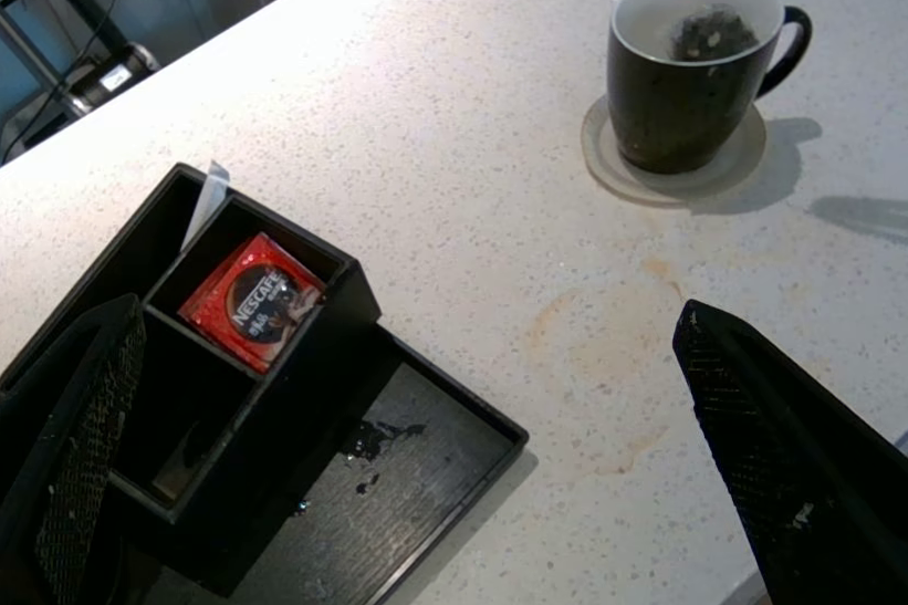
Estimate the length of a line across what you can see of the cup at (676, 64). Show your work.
Actual size ≈ 9.0 cm
Edges: (607, 39), (757, 94)
Size in the image = sqrt((757 - 607)^2 + (94 - 39)^2) = 160 px
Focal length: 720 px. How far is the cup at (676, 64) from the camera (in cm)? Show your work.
Distance = focal length * actual size / size in the image = 720 * 9.0 / 160 = 40.5 cm
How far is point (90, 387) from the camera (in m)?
0.098
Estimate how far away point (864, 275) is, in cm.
40.1
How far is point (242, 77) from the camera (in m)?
0.600
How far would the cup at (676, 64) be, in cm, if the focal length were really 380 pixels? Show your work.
Distance = focal length * actual size / size in the image = 380 * 9.0 / 160 = 21.4 cm
